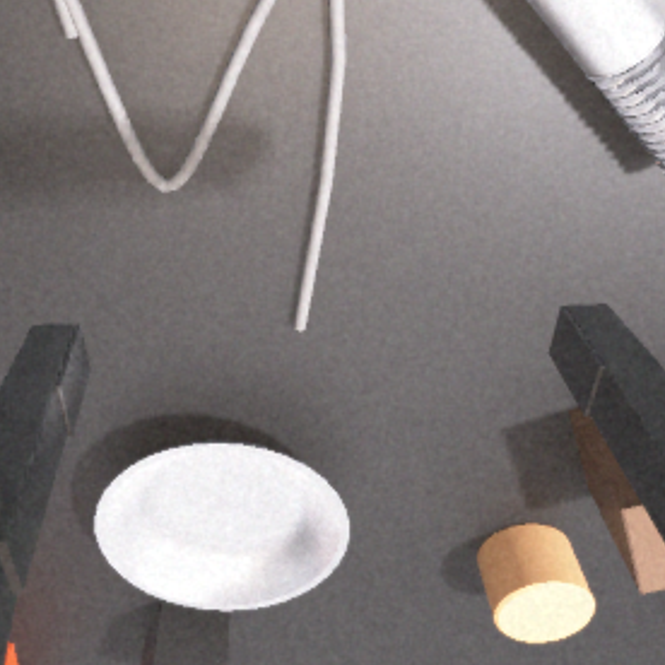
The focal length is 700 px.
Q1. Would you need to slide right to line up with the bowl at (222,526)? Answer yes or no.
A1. no

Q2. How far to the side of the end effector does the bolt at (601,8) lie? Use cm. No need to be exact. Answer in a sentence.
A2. The lateral shift required before the jaws line up with the bolt at (601,8) is 6 cm to the right.

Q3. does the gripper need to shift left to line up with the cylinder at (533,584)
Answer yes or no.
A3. no

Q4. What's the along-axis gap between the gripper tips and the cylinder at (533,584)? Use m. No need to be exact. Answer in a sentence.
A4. Measured along the approach axis, the fingertips are short of the cylinder at (533,584) by 0.05 m.

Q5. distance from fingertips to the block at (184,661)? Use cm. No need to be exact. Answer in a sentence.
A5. The gap from the gripper tips to the block at (184,661) is around 22 cm.

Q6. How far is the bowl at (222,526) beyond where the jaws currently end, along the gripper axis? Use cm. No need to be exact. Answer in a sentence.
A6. In the pointing direction, the distance still to close between the jaws and the bowl at (222,526) is 8 cm.

